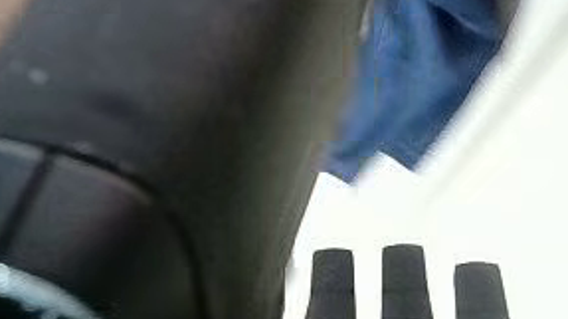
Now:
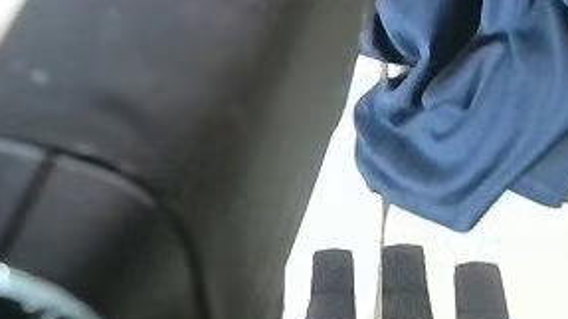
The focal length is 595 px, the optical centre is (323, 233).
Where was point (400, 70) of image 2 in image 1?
hidden
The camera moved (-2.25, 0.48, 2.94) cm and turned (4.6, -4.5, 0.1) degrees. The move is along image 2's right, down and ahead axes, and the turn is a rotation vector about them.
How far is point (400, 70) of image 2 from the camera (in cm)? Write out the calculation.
In image 1: hidden, so can't triangulate
Depth ≈ 46.5 cm
